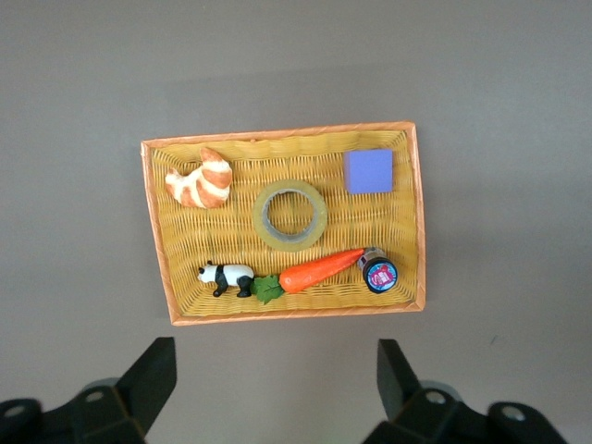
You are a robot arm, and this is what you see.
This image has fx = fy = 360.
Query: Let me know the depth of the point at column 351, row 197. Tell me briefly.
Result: Estimated at 0.577 meters.
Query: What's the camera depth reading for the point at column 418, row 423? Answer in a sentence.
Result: It's 0.093 meters away.
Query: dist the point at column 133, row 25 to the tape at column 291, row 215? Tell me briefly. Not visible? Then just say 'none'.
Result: Around 0.380 meters, point to point.
